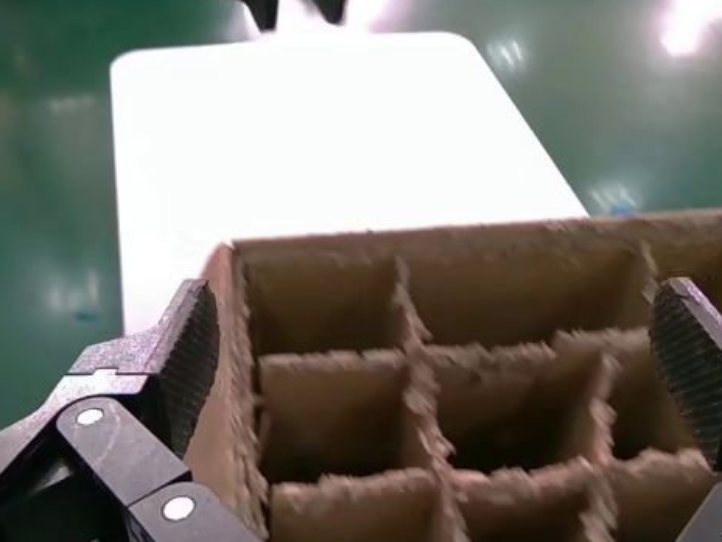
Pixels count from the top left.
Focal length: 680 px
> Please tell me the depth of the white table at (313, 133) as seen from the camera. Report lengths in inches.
The white table at (313, 133) sits about 37.0 inches away.
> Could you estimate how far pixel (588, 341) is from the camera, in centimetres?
About 42.4 centimetres.
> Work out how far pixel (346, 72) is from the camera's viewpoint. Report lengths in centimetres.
The depth is 103.6 centimetres.
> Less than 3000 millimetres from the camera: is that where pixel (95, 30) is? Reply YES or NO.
YES
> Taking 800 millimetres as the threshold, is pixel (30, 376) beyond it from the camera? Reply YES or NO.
YES
